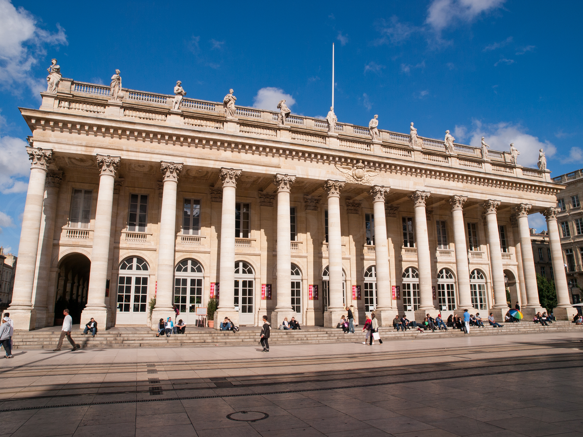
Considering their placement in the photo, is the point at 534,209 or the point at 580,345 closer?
the point at 580,345

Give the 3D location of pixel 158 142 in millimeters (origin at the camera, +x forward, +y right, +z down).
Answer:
(23750, -7785, -4435)

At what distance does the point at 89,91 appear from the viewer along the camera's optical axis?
24.8 meters

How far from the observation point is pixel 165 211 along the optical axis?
23266 millimetres

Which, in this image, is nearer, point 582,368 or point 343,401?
point 343,401

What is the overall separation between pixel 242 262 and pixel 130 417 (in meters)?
21.7

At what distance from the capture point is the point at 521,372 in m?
10.2

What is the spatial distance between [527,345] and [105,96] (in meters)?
26.3

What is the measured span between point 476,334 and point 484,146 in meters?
15.5

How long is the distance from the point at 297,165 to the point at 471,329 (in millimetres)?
15355

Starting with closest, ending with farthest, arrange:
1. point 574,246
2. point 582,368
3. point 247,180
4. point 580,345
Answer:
point 582,368, point 580,345, point 247,180, point 574,246

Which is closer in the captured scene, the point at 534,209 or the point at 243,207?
the point at 243,207

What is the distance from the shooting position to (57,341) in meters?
17.8

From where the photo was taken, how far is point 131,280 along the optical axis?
25.4 m

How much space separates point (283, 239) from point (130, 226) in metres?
10.00

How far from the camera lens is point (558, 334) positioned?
982 inches

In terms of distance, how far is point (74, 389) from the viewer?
8.33m

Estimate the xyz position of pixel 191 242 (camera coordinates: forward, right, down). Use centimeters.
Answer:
(2705, -669, 163)

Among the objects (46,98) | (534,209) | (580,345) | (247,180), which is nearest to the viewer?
(580,345)

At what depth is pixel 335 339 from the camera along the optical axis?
21906 mm

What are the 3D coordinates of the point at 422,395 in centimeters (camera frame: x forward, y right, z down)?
(762, 245, 333)

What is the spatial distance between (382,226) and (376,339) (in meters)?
10.9

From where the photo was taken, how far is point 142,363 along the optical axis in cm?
1246
